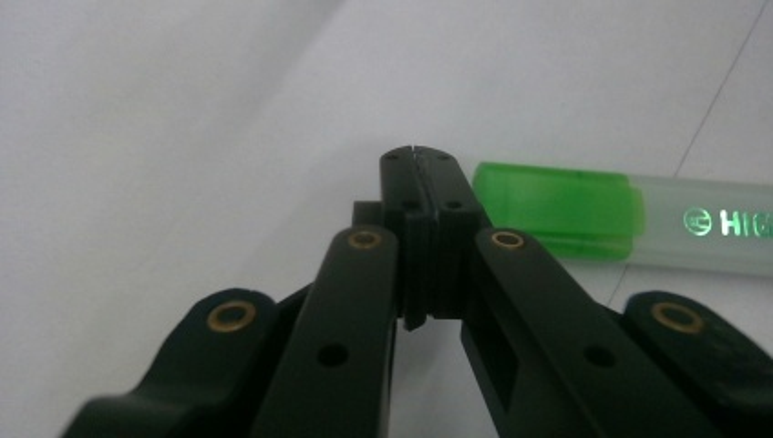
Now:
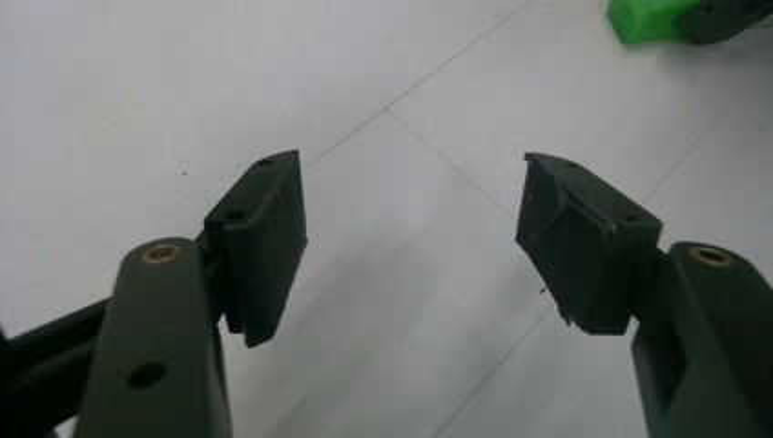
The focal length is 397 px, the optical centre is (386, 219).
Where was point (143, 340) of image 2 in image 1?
on the gripper
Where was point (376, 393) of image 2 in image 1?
out of view
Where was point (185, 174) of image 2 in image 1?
out of view
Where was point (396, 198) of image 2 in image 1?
out of view
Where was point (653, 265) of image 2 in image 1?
on the gripper
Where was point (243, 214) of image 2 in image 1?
on the gripper
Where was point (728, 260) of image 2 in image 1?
on the gripper
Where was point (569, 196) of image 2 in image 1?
on the gripper
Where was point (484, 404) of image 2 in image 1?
out of view
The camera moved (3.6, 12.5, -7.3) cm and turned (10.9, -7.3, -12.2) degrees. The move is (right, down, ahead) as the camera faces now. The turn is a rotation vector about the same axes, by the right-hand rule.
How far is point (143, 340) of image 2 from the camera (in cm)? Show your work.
Match in image 1: it moves with the camera, so can't triangulate
Depth ≈ 5.7 cm
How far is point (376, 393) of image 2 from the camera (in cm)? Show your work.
Match in image 1: out of view, so can't triangulate
Depth ≈ 11.4 cm
